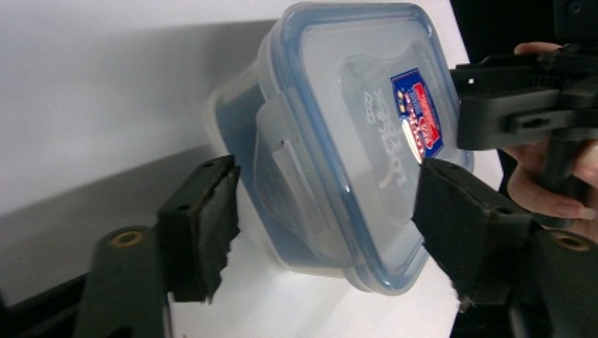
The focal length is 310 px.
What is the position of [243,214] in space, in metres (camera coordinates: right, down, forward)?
(-0.021, 0.017, 0.117)

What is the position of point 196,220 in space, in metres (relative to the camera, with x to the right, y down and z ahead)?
(-0.021, 0.011, 0.063)

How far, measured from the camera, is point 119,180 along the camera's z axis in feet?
0.295

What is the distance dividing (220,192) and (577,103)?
152mm

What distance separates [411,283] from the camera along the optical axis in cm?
9.6

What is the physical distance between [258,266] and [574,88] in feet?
0.521

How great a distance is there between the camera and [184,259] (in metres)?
0.065

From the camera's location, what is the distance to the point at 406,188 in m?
0.102

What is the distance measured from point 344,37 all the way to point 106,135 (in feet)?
0.256

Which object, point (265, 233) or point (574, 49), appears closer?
point (265, 233)

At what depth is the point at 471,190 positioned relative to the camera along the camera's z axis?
7.0 centimetres

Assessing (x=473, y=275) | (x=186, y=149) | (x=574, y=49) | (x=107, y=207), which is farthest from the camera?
(x=574, y=49)

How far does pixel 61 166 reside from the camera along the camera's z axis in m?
0.081

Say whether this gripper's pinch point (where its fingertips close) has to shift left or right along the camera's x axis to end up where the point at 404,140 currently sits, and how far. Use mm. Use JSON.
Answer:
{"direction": "right", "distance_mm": 28}

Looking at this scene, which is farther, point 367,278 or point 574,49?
point 574,49

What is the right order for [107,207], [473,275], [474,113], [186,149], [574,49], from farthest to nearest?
[574,49] > [474,113] > [186,149] > [107,207] > [473,275]

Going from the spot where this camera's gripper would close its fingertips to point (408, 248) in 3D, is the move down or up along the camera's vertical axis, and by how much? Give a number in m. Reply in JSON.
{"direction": "down", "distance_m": 0.018}

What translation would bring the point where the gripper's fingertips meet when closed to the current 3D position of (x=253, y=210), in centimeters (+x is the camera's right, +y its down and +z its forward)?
(-2.8, 0.9, 0.7)

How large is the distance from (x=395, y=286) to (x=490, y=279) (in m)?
0.030

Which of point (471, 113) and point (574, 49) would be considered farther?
point (574, 49)

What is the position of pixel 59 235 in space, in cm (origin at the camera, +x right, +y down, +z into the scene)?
(-6.1, 1.7, 7.8)

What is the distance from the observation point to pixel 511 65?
0.194 m

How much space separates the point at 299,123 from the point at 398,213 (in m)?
0.043

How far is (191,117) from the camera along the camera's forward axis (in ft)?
0.361

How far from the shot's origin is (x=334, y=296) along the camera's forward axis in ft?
0.475

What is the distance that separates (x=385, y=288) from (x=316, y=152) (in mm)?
44

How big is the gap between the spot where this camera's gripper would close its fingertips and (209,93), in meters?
0.057
